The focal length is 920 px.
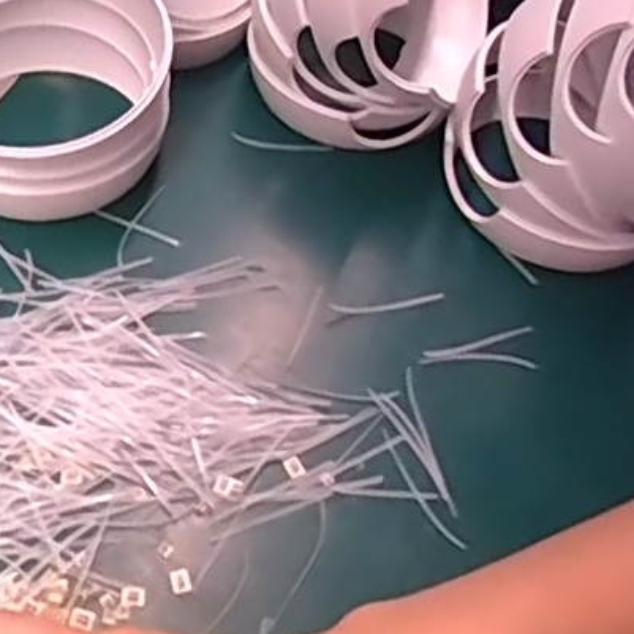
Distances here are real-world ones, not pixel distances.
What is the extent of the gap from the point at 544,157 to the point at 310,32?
118mm

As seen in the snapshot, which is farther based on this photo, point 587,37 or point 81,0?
point 81,0

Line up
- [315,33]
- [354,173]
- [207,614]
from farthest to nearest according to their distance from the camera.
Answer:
[354,173], [315,33], [207,614]

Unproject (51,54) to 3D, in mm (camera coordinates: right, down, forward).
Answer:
(-134, -132, 442)

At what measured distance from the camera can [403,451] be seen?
36.9cm

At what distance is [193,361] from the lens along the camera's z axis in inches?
14.79

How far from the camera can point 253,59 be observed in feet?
1.487

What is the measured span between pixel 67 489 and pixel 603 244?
248mm

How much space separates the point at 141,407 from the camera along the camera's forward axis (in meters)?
0.358

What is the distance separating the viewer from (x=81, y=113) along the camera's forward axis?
1.500 feet

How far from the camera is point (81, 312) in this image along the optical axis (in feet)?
1.242

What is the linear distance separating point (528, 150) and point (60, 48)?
232 mm

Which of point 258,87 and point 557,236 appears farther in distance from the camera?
point 258,87

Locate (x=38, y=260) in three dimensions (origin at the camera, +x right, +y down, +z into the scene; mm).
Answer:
(-122, -25, 393)

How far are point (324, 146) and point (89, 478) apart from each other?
21.0cm

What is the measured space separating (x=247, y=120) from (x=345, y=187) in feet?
0.201

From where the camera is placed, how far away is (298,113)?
45.2cm

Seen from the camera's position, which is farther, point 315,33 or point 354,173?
point 354,173

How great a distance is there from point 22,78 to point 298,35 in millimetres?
151

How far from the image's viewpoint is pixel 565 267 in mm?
432

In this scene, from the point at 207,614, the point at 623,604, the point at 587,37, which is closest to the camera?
the point at 623,604

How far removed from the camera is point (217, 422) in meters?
0.360

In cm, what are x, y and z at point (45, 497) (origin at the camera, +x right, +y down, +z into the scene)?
(-9.9, 6.5, 33.3)
